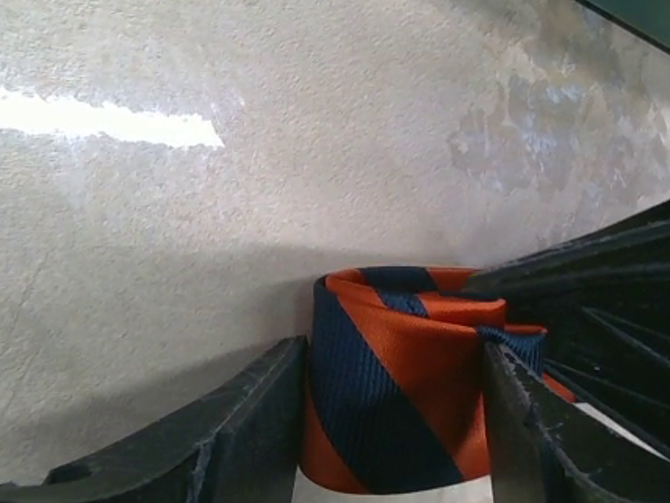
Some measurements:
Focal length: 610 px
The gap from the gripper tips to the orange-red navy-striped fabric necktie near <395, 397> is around 1.7cm.
